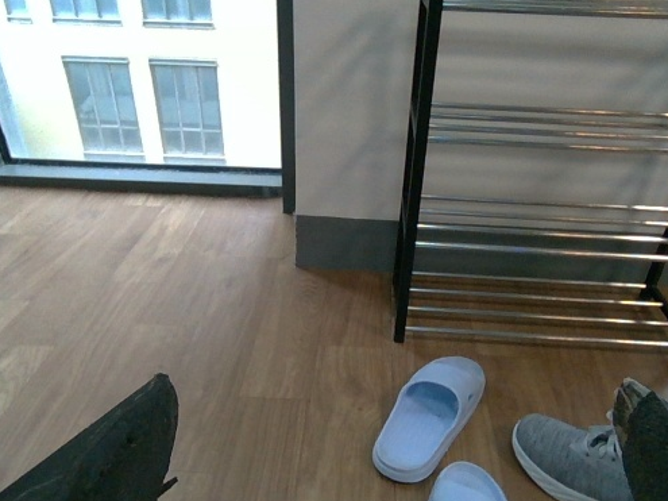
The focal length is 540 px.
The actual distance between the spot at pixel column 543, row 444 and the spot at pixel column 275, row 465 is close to 33.8 cm.
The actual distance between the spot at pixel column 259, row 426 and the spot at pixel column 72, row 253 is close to 69.0 cm.
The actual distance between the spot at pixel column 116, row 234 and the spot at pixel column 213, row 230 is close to 22.4 cm.
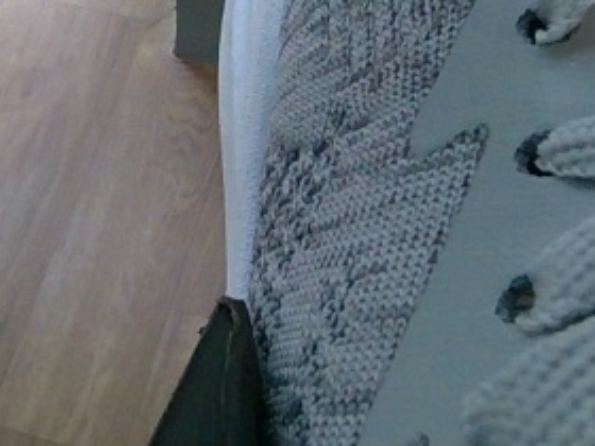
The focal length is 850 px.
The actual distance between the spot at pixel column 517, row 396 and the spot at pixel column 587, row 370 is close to 0.6 cm.
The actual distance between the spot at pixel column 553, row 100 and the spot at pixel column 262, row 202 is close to 3.5 cm.
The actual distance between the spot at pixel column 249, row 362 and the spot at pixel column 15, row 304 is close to 59.4 cm.
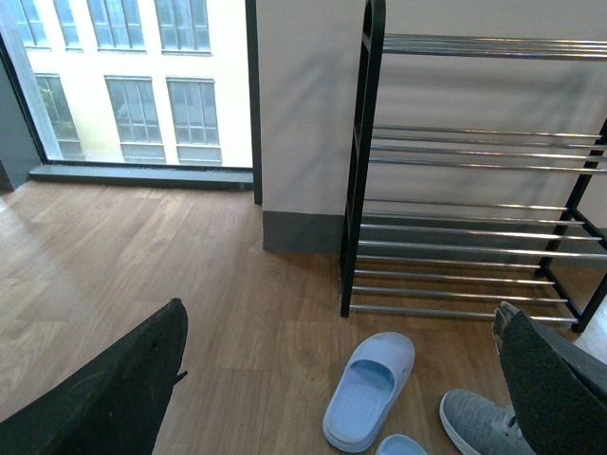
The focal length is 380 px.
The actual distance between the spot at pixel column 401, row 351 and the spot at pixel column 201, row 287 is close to 45.6 cm.
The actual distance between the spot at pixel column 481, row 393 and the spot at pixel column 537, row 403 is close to 66.1 cm.
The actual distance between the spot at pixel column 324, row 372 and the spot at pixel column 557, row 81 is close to 67.0 cm.
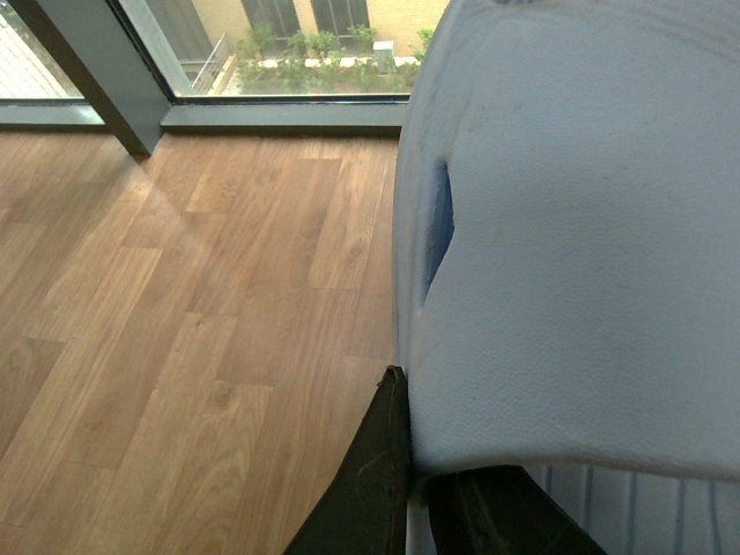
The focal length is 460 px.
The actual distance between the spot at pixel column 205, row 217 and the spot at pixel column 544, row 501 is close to 95.2 cm.
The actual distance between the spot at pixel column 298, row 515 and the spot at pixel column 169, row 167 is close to 80.3 cm.
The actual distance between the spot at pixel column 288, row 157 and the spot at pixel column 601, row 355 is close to 98.4 cm.
